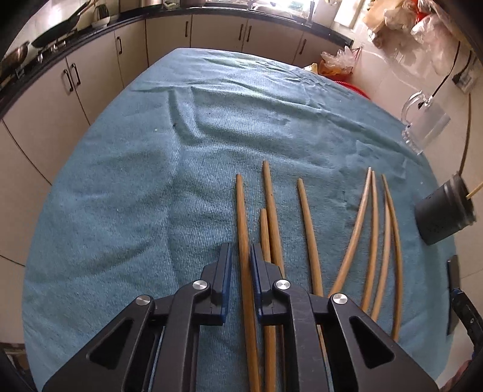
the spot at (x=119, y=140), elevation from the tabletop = 0 centimetres
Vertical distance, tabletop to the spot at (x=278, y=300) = 5 centimetres
